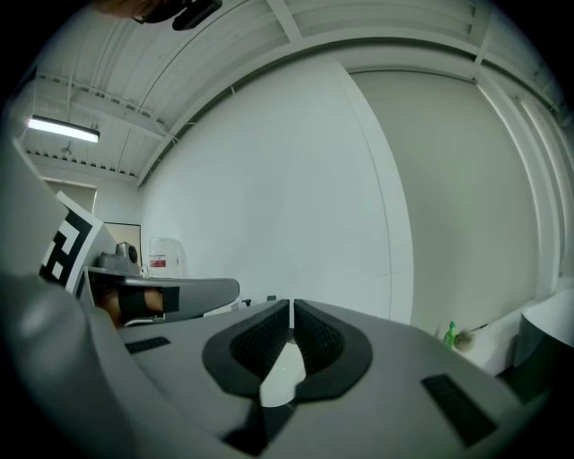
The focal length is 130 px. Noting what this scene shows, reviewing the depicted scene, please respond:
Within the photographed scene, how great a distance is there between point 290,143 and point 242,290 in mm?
860

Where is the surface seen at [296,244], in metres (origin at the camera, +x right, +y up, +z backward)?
(0.034, -0.063, -0.601)

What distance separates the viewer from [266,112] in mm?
750

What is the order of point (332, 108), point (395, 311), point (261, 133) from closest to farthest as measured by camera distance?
point (395, 311) → point (332, 108) → point (261, 133)

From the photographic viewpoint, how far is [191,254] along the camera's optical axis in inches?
37.87

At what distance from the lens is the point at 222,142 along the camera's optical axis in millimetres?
906

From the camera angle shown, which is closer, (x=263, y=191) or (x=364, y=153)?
(x=364, y=153)

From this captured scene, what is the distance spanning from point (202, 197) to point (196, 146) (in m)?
0.690

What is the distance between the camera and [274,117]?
2.348ft

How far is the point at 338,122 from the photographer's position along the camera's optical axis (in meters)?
0.553

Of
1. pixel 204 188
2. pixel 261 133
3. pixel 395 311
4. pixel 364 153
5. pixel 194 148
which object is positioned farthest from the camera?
pixel 194 148

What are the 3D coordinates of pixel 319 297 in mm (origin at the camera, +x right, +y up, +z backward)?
(134, -290, -543)

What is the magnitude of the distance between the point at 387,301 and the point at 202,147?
5.724 ft

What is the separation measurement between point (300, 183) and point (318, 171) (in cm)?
10.2

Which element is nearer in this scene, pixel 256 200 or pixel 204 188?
pixel 256 200

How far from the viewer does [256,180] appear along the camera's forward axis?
721mm

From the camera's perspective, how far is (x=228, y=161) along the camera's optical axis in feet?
2.773

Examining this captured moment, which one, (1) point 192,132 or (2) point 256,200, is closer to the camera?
(2) point 256,200

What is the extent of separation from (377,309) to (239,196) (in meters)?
0.890

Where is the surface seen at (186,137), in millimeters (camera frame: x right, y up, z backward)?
(-1339, 1211, -1300)

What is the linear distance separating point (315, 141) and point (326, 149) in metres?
0.083

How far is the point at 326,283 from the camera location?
536mm

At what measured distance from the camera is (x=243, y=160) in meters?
0.781
